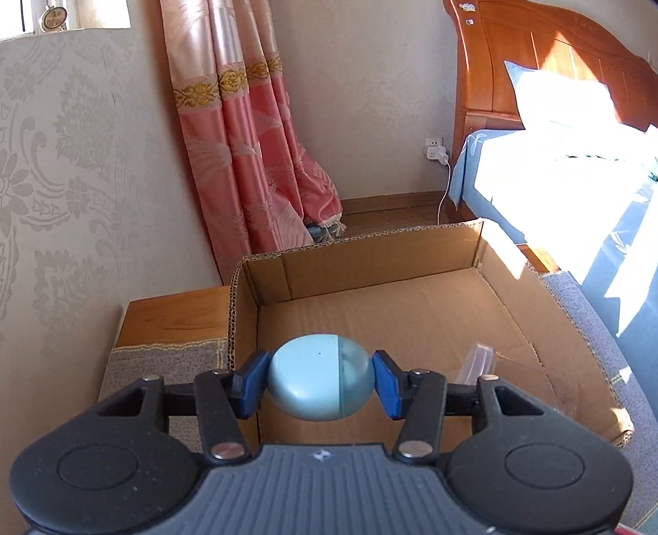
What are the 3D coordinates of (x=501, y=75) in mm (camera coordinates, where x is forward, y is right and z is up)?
(927, 662, 738)

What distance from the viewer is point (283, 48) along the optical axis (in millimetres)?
955

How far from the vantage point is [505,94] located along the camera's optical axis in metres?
0.97

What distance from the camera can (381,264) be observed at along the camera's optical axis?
0.31 metres

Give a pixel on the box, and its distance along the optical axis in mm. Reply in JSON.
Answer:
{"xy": [466, 250], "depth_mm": 318}

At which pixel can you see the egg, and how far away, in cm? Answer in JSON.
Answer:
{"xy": [320, 375], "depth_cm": 12.8}

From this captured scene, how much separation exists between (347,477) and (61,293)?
0.33m

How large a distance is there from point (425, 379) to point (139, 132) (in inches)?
21.76

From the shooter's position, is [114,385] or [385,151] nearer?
[114,385]

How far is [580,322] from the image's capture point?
272mm

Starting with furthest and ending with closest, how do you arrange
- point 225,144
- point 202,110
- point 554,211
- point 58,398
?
point 554,211
point 225,144
point 202,110
point 58,398

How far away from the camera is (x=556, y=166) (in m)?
0.81

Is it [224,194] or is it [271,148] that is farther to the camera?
[271,148]

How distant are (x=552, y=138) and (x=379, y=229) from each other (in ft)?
2.75

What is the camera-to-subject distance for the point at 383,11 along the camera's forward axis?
90.3 centimetres

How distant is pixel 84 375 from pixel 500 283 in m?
0.44

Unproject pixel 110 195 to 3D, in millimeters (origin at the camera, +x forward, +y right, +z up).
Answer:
(348, -293, 100)

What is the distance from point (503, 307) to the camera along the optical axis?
11.19 inches

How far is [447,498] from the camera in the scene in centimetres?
4.2
